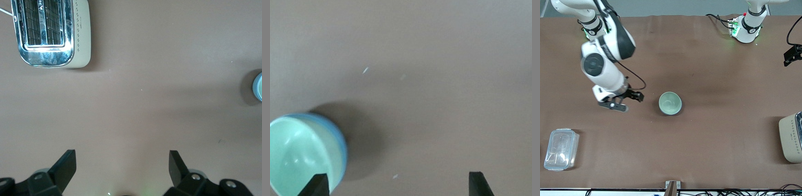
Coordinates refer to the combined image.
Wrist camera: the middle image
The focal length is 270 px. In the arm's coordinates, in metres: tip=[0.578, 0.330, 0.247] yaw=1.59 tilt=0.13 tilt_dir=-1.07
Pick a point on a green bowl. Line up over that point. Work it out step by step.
Green bowl: pixel (298, 155)
Where the gripper would land: (426, 93)
Gap right in the picture ≈ -0.195 m
Gap up in the picture ≈ -0.092 m
Picture right, in the arm's axes = (cos(yaw), sin(yaw)) = (cos(1.59), sin(1.59)) = (-0.019, 1.000)
Picture up, in the arm's axes = (-sin(yaw), cos(yaw)) = (-1.000, -0.019)
Move = gap right × picture right + gap up × picture up = -0.195 × (-0.019, 1.000) + (-0.092) × (-1.000, -0.019) = (0.096, -0.193) m
Goal = tip + move = (0.578, 0.330) + (0.096, -0.193) = (0.674, 0.137) m
Length of the move = √(0.096² + (-0.193)²) = 0.216 m
Lined up already (within 0.02 m)? 0.216 ≥ 0.02, so no
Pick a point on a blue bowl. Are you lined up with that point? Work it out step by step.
Blue bowl: pixel (337, 137)
Where the gripper would land: (426, 93)
Gap right in the picture ≈ -0.124 m
Gap up in the picture ≈ -0.055 m
Picture right, in the arm's axes = (cos(yaw), sin(yaw)) = (cos(1.59), sin(1.59)) = (-0.019, 1.000)
Picture up, in the arm's axes = (-sin(yaw), cos(yaw)) = (-1.000, -0.019)
Move = gap right × picture right + gap up × picture up = -0.124 × (-0.019, 1.000) + (-0.055) × (-1.000, -0.019) = (0.057, -0.123) m
Goal = tip + move = (0.578, 0.330) + (0.057, -0.123) = (0.635, 0.207) m
Length of the move = √(0.057² + (-0.123)²) = 0.136 m
Lined up (within 0.02 m)? 0.136 ≥ 0.02, so no
